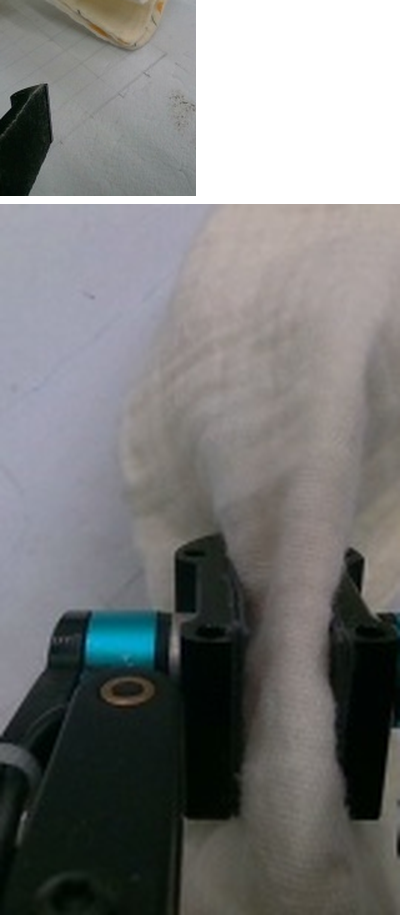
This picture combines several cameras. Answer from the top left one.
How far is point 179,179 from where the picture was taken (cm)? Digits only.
13.8
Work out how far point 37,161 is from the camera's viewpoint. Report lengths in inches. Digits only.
3.6
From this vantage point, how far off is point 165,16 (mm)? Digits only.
213
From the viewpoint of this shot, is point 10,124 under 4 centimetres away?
No.
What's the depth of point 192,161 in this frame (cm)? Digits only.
14.2
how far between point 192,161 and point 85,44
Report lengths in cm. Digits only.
11.6
